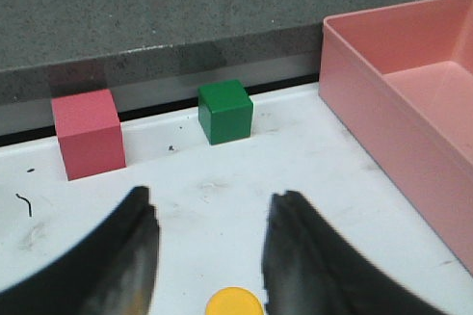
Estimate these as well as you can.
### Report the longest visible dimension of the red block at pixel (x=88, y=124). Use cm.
8.4 cm.

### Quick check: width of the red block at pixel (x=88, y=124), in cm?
5.8 cm.

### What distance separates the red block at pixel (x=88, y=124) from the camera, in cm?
45.8 cm.

